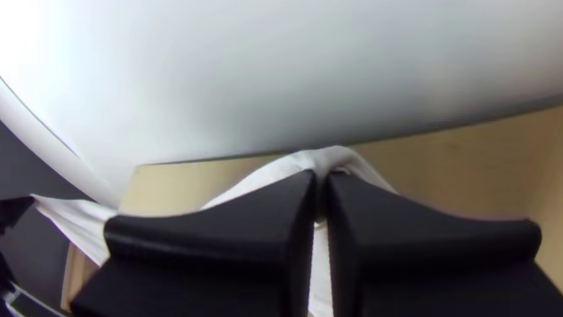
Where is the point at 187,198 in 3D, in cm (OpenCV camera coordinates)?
(-22.9, 10.3, 72.2)

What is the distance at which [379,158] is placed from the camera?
0.535m

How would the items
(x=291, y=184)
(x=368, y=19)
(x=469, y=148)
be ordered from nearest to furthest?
(x=291, y=184)
(x=368, y=19)
(x=469, y=148)

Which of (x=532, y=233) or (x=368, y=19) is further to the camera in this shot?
(x=368, y=19)

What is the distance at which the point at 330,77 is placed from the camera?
493 millimetres

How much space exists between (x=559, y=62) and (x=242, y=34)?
56.3 cm

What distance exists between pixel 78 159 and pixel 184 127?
0.692m

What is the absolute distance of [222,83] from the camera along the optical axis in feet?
1.794

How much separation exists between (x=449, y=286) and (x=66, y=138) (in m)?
1.177

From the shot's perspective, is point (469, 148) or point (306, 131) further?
point (306, 131)

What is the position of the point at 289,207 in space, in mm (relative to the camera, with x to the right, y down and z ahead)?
(1, 11, 67)

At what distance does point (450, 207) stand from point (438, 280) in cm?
45.2

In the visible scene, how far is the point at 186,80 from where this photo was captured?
0.554 m

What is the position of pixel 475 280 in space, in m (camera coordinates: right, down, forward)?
(0.028, 0.021, 0.038)

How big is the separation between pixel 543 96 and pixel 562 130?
0.108 m

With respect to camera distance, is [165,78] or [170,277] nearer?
[170,277]

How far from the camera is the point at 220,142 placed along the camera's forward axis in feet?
2.347

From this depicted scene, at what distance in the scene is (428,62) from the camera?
16.83 inches

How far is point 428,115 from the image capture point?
526 millimetres

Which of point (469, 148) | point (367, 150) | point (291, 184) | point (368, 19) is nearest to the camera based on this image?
point (291, 184)

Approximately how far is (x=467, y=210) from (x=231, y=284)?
1.529 feet

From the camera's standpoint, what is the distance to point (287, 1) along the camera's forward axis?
388 millimetres

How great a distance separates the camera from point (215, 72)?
52.5cm
